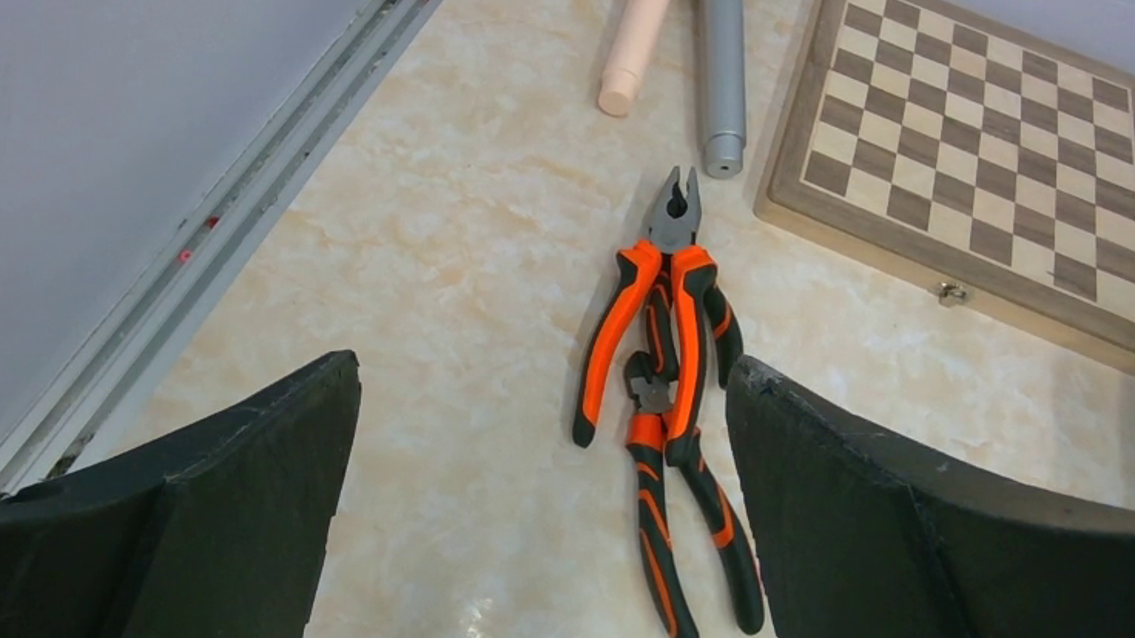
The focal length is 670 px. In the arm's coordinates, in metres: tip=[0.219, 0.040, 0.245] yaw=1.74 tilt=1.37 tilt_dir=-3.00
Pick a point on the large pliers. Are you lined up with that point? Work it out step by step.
Large pliers: at (668, 264)
Going straight down, the gripper lands at: (473, 533)
Gap right in the picture: about 0.110 m
Gap up in the picture: about 0.156 m
Picture right, in the arm's axes = (cos(yaw), sin(yaw)) = (cos(1.74), sin(1.74)) = (-0.168, 0.986)
Picture up, in the arm's axes = (-sin(yaw), cos(yaw)) = (-0.986, -0.168)
Move = gap right * picture right + gap up * picture up = 0.110 * (-0.168, 0.986) + 0.156 * (-0.986, -0.168) = (-0.172, 0.082) m
Goal = tip + move = (0.219, 0.040) + (-0.172, 0.082) = (0.047, 0.122) m
Distance to move = sqrt((-0.172)^2 + 0.082^2) = 0.191 m
Lined up (within 0.02 m)? 0.191 >= 0.02, so no
